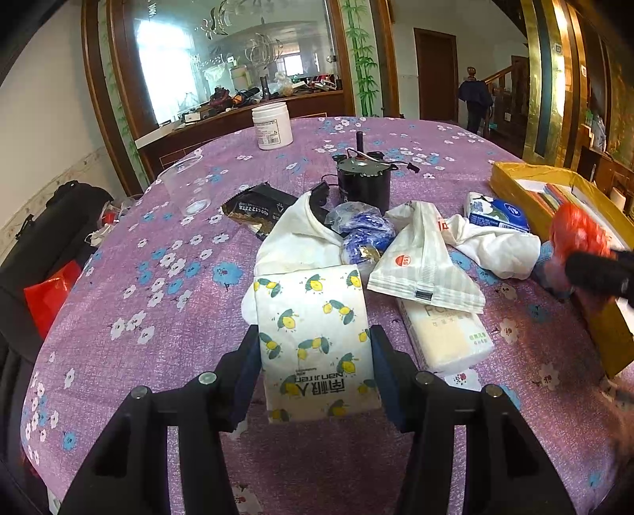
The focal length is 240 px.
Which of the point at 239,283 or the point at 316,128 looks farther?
the point at 316,128

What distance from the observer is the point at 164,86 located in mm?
1008

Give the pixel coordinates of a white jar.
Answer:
[272,126]

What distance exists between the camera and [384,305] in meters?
0.164

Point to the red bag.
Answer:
[576,232]

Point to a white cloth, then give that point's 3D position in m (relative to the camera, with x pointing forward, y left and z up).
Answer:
(295, 234), at (0.205, 0.017, 0.027)

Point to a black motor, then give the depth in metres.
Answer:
(365, 182), 0.226 metres

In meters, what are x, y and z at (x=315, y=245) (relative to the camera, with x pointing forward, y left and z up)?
(0.197, 0.001, 0.017)

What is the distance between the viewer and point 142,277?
0.238 m

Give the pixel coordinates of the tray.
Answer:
(527, 174)

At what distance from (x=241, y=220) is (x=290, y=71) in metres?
1.266

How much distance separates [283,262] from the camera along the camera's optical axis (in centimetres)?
19.6

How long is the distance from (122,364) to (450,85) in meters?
5.541

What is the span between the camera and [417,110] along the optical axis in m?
3.760

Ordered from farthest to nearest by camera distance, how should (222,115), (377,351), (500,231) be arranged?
(222,115), (500,231), (377,351)

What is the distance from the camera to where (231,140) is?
57.8 centimetres

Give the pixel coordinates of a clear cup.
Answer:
(186, 188)

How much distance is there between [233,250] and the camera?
22.7cm

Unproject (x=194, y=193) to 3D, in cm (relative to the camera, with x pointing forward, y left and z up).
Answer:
(31.5, 17.8, 10.7)

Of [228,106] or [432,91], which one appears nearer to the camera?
[228,106]

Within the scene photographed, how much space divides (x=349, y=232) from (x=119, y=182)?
5.954ft

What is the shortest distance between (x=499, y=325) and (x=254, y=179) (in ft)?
1.301

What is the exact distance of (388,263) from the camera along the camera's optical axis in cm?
13.6
